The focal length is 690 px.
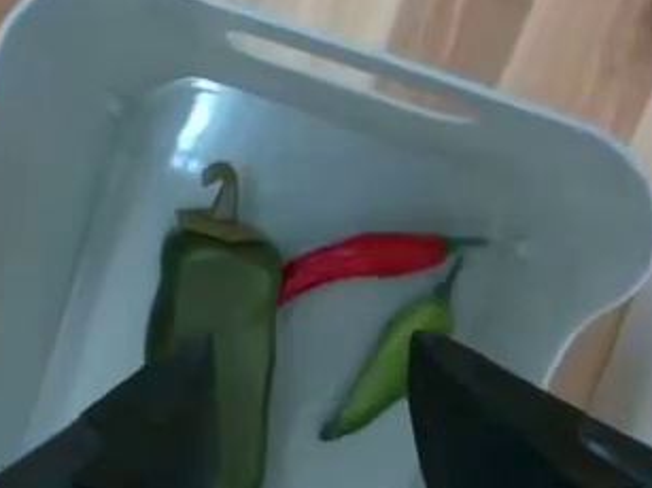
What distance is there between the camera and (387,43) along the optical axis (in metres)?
0.215

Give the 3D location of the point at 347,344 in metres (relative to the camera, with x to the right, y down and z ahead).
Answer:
(0.006, 0.032, 0.220)

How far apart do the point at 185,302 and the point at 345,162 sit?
0.218 ft

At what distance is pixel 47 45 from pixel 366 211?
0.351ft

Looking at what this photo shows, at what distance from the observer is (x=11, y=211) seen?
0.525ft

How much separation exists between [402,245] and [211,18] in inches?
3.74

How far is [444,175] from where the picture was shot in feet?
0.709

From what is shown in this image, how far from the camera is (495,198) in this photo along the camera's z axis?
214 mm

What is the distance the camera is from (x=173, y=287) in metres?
0.189

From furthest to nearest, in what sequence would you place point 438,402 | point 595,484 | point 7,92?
1. point 7,92
2. point 438,402
3. point 595,484

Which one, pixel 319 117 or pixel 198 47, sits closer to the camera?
pixel 198 47

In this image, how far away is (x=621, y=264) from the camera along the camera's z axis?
0.148 meters

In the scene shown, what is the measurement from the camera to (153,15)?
0.502 feet

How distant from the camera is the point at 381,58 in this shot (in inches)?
5.29

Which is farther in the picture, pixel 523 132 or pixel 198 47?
pixel 198 47

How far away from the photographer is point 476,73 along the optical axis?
0.711ft

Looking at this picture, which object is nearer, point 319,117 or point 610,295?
point 610,295

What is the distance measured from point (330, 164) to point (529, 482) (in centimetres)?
15.4

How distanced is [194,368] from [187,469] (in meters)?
0.014

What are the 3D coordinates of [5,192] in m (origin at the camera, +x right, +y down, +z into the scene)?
(-0.076, -0.012, 0.155)

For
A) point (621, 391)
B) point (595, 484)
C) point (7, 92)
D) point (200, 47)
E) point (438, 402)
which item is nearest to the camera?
point (595, 484)

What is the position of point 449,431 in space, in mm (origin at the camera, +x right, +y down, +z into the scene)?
(15, 24, 89)
